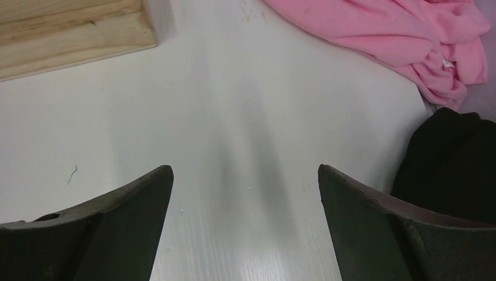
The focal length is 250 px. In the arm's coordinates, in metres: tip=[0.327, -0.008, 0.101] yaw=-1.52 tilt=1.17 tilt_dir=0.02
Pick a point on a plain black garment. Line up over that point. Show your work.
Plain black garment: at (445, 181)
Spot straight below the gripper: (237, 186)
Gap right in the image ≈ 0.159 m
Gap up in the image ≈ -0.002 m
Image right, in the arm's axes = (cos(yaw), sin(yaw)) = (cos(-1.52), sin(-1.52)) = (0.051, -0.999)
Image up, in the arm's axes = (-sin(yaw), cos(yaw)) = (0.999, 0.051)
Move = gap right × image right + gap up × image up = 0.159 × (0.051, -0.999) + (-0.002) × (0.999, 0.051) = (0.006, -0.159) m
Goal = tip + move = (0.327, -0.008) + (0.006, -0.159) = (0.333, -0.167) m
Distance to move = √(0.006² + (-0.159)²) = 0.159 m
Lined up before moving (within 0.02 m)? 0.159 ≥ 0.02, so no
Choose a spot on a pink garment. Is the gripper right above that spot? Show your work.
Pink garment: at (416, 34)
Spot straight below the gripper: (237, 186)
Gap right in the image ≈ 0.184 m
Gap up in the image ≈ 0.154 m
Image right, in the arm's axes = (cos(yaw), sin(yaw)) = (cos(-1.52), sin(-1.52)) = (0.051, -0.999)
Image up, in the arm's axes = (-sin(yaw), cos(yaw)) = (0.999, 0.051)
Move = gap right × image right + gap up × image up = 0.184 × (0.051, -0.999) + 0.154 × (0.999, 0.051) = (0.163, -0.176) m
Goal = tip + move = (0.327, -0.008) + (0.163, -0.176) = (0.490, -0.184) m
Distance to move = √(0.163² + (-0.176)²) = 0.240 m
Lined up (within 0.02 m)? 0.240 ≥ 0.02, so no
